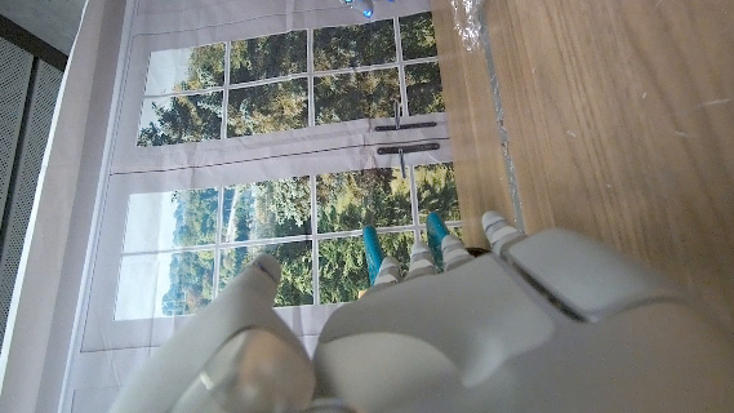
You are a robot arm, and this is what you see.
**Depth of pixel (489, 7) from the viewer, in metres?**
I'd say 0.293 m.

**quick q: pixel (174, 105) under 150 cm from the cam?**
Yes.

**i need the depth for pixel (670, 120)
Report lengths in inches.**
I'd say 4.5 in.

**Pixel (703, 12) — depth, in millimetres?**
I'd estimate 99 mm.

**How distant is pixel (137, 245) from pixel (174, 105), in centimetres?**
Straight line: 29.6 cm.

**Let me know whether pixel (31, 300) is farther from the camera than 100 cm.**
No.

